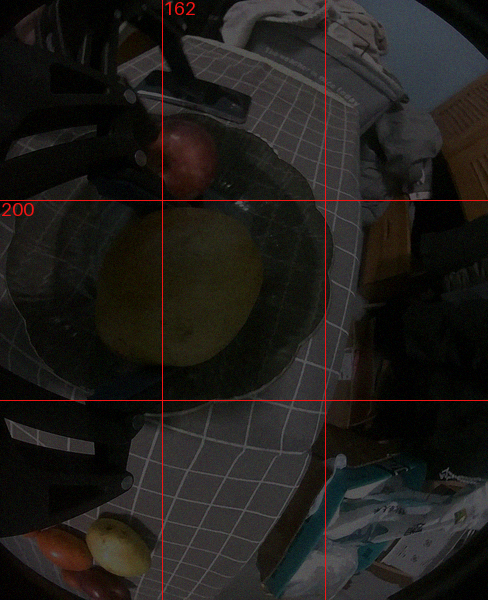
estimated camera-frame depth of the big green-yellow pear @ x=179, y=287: 8.1 cm
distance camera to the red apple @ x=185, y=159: 14.6 cm
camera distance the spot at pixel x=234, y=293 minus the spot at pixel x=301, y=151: -16.9 cm
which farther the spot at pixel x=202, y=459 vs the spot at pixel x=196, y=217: The spot at pixel x=202, y=459
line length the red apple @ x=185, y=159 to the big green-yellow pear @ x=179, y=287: 11.6 cm
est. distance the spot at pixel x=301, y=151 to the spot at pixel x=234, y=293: 26.2 cm
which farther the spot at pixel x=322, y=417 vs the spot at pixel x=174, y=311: The spot at pixel x=322, y=417
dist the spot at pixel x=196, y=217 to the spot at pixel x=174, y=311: 3.9 cm
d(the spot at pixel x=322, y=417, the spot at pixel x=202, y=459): 10.8 cm
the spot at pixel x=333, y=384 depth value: 18.7 cm
